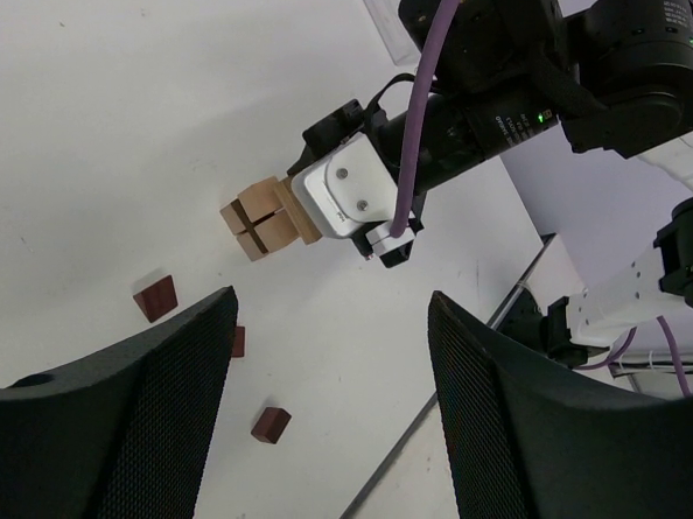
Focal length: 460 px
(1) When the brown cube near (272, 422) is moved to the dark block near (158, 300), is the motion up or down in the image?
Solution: up
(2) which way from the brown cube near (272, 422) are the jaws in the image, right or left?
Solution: right
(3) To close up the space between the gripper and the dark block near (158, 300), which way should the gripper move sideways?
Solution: left
